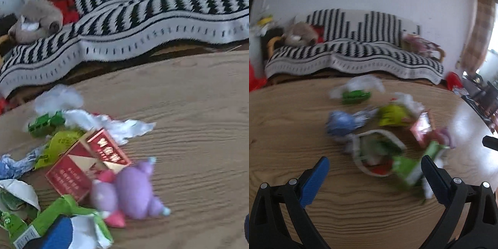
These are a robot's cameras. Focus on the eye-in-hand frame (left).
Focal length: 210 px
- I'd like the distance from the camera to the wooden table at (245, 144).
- Approximately 22.6 centimeters
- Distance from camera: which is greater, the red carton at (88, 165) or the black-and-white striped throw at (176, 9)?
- The black-and-white striped throw
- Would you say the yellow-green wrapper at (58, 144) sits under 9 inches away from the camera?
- No
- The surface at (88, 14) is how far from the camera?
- Approximately 125.5 centimeters
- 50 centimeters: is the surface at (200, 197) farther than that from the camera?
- No
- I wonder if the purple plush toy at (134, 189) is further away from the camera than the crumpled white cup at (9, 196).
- No
